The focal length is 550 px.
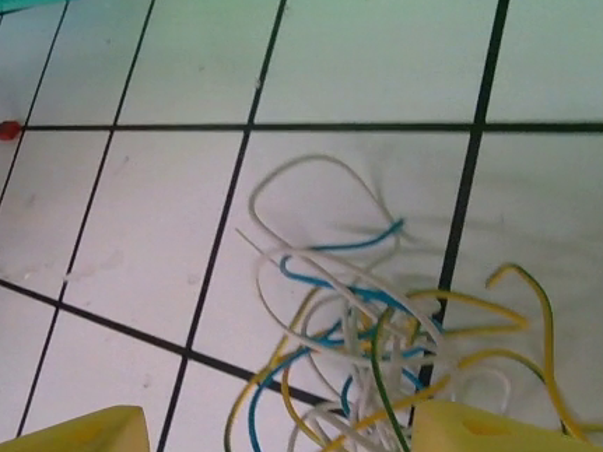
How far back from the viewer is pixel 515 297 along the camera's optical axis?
0.164 metres

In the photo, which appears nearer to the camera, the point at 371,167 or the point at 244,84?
the point at 371,167

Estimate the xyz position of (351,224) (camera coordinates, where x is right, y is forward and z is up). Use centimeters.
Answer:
(1.8, 20.0, 0.0)

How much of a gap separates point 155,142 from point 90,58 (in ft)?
0.334

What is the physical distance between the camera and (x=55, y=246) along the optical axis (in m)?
0.300

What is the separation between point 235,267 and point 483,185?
101 mm

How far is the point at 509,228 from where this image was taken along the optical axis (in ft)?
0.559

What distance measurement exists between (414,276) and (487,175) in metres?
0.039

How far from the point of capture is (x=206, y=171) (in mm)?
249

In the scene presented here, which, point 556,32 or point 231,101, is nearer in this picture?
point 556,32

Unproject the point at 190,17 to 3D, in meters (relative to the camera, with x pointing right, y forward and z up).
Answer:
(-0.058, 0.287, 0.110)

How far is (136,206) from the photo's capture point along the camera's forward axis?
0.270 m

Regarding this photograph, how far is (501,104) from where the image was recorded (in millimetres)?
182

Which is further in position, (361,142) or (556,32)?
(361,142)

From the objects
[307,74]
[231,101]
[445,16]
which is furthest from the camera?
[231,101]

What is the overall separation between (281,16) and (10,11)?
29.3 centimetres

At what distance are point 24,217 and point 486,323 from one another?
0.277 metres

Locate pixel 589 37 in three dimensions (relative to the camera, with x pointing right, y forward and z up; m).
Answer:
(0.087, 0.173, 0.057)

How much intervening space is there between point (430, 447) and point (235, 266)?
148 millimetres

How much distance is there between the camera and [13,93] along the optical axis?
38.1 centimetres

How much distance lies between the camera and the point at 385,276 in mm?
188

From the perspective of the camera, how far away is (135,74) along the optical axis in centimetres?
30.1

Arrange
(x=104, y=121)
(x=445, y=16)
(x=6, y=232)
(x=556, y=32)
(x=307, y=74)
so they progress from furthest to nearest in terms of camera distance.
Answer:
(x=6, y=232)
(x=104, y=121)
(x=307, y=74)
(x=445, y=16)
(x=556, y=32)
